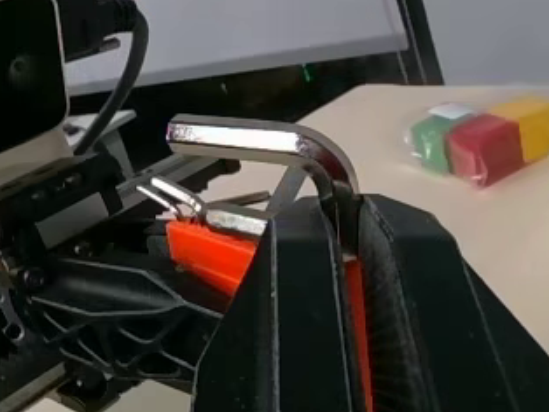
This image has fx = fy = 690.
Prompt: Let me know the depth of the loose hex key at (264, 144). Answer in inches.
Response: 4.2 inches.

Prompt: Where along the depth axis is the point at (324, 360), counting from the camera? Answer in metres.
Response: 0.064 metres.

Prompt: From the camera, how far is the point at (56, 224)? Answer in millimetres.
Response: 159 millimetres.

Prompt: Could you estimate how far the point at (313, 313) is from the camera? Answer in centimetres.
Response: 6.9 centimetres.

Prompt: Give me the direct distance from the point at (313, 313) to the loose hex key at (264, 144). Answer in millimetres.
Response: 43 millimetres.

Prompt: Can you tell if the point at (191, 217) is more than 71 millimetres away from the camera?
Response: Yes.

